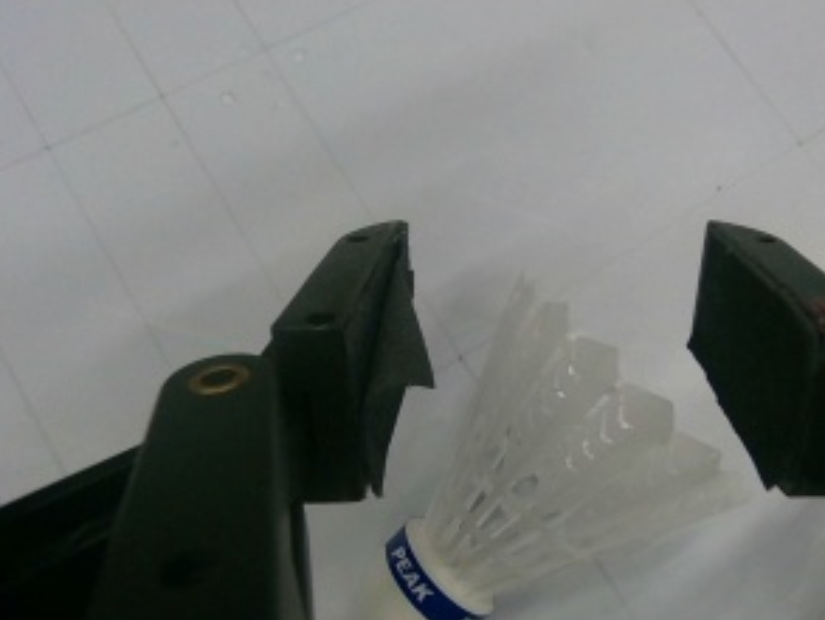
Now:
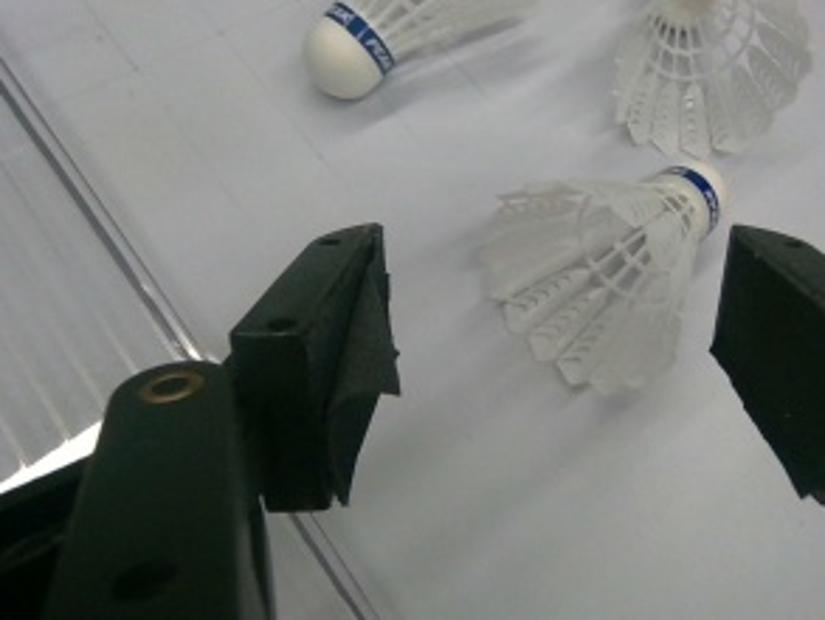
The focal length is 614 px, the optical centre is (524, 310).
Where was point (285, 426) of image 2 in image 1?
on the gripper
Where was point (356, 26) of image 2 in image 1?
[441, 607]
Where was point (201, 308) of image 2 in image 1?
out of view
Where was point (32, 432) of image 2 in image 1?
out of view
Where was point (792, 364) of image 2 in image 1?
on the gripper
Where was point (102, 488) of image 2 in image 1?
on the gripper
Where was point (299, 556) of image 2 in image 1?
out of view
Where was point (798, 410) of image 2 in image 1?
on the gripper
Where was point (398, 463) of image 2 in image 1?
out of view
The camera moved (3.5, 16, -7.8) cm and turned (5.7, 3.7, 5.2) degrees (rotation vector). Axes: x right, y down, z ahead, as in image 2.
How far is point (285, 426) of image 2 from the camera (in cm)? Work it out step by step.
Match in image 1: it moves with the camera, so can't triangulate
Depth ≈ 7.7 cm
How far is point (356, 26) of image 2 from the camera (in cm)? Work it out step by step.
Match in image 1: (441, 607)
Lens distortion: small
Corrected for the turn = (441, 607) rotated by (-5.7, -3.7, -5.2) degrees = (426, 699)
Disparity in y = 699 - 26 = 673 px
Pixels from centre = 699 - 310 = 389 px
Depth = (focal length * move down - pixels from centre * move ahead) / disparity = (614 * 16 - 389 * (-7.8)) / 673 = (9824 - (-3034.2)) / 673 = 12858.2 / 673 = 19.1 cm
